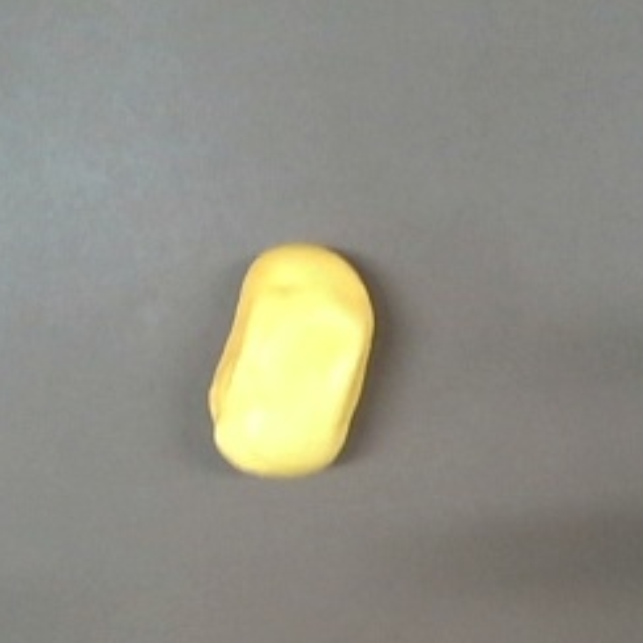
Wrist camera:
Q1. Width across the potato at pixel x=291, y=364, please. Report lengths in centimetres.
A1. 5.4 centimetres

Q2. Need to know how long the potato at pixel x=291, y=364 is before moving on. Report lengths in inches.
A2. 3.6 inches

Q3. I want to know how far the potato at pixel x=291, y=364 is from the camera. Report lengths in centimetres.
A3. 39.0 centimetres

